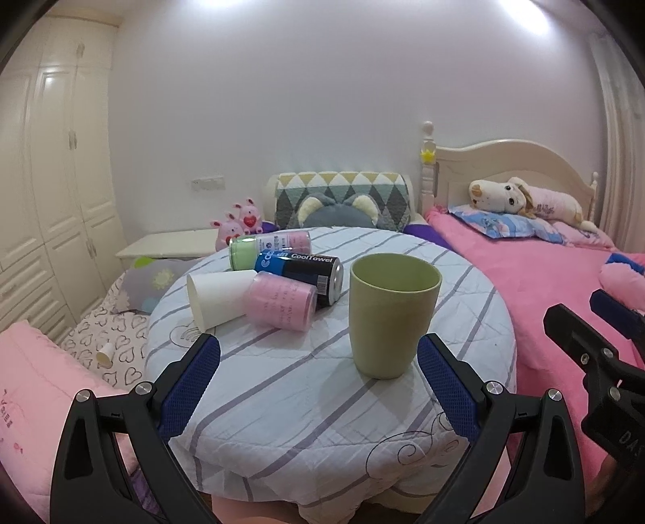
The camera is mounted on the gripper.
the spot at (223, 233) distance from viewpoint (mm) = 803
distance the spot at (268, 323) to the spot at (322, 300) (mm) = 78
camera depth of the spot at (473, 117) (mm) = 1024
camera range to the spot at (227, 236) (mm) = 803
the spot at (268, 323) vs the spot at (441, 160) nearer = spot at (268, 323)
